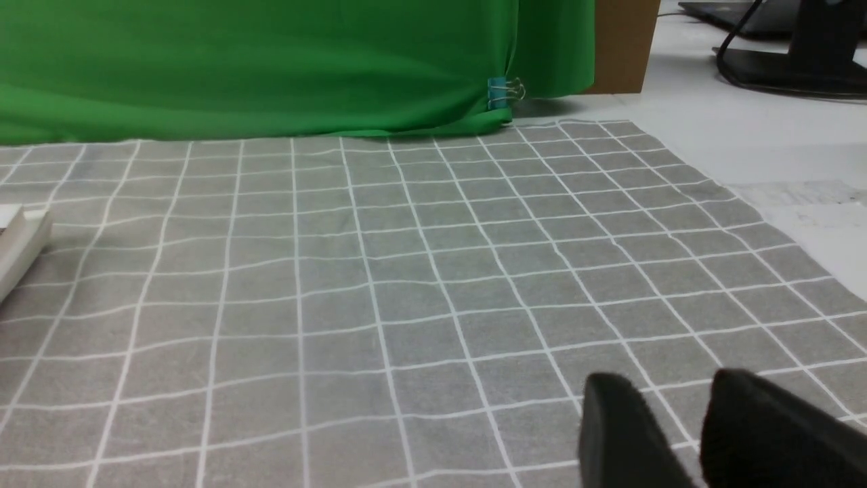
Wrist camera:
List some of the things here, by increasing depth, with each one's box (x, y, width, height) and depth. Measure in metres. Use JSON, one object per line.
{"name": "green cloth", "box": [0, 0, 593, 144], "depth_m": 0.549}
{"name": "blue binder clip", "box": [488, 77, 22, 33], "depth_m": 0.610}
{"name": "brown cardboard box", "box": [584, 0, 76, 94], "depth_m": 0.681}
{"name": "black stand", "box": [723, 0, 144, 97], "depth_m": 0.730}

